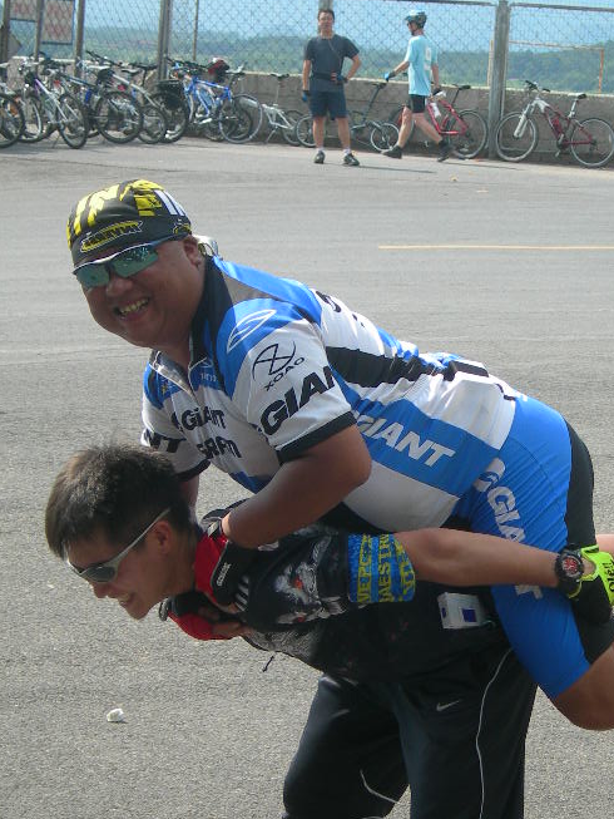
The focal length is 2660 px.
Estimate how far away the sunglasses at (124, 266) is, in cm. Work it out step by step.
Opposite edges: (75, 276), (165, 243)
Physical span ≈ 13.9 cm
Span in pixels = √((165 - 75)² + (276 - 243)²) = 96 px
Depth = focal length · physical span / span in pixels = 2660 · 13.9 / 96 = 385.1 cm
